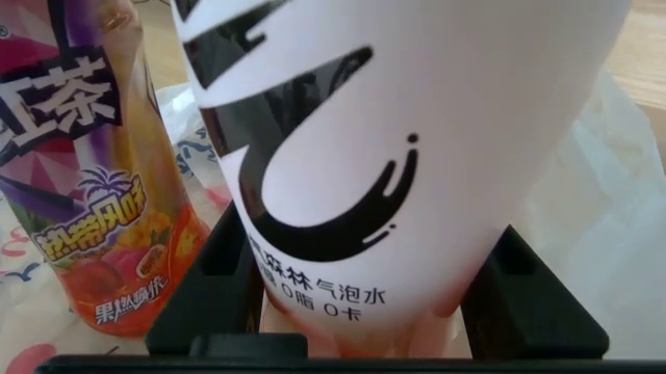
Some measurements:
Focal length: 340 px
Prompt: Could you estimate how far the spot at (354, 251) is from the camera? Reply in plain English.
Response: Around 6.3cm.

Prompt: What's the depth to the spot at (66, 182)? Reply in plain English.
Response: Its depth is about 9.9cm.

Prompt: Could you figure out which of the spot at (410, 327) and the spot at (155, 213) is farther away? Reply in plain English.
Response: The spot at (155, 213).

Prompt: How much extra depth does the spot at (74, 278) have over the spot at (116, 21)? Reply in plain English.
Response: About 3.4cm further away.

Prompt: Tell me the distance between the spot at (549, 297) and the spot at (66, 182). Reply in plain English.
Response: I get 13.2cm.

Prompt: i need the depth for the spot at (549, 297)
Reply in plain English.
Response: 7.4cm, roughly.

